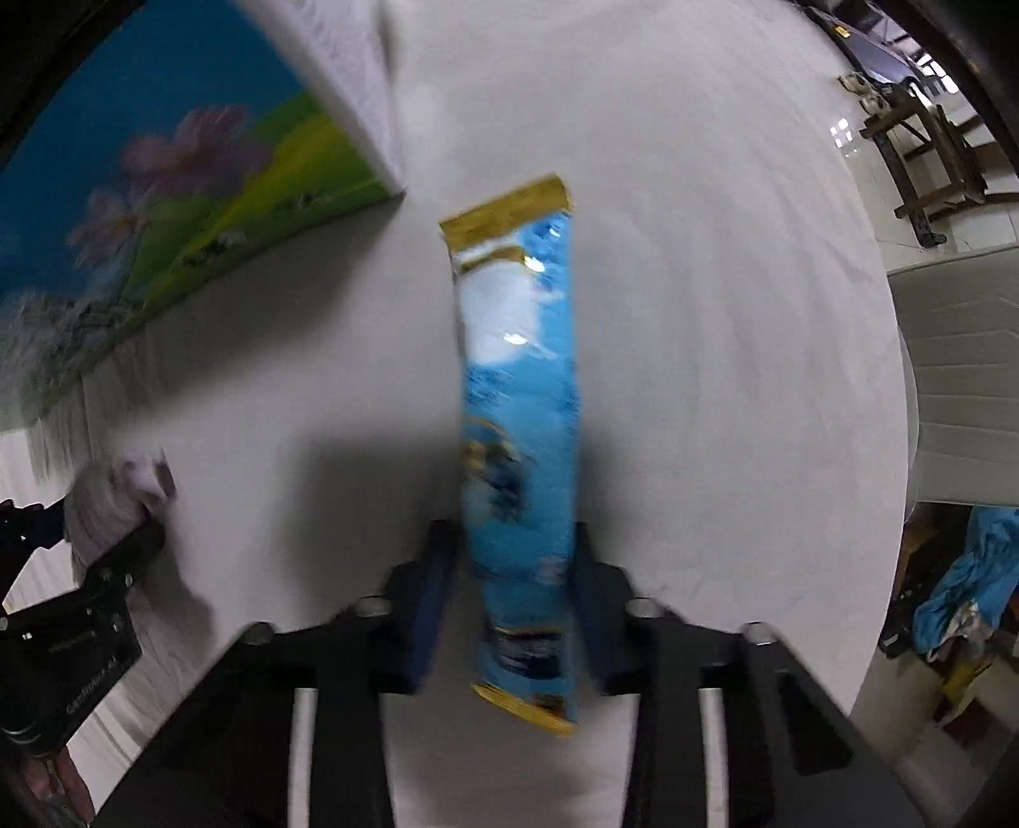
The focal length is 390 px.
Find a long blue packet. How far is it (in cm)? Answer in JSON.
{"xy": [507, 245], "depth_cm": 9.3}
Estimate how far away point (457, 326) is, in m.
0.104
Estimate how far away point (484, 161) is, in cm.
10.0
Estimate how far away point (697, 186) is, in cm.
10.0
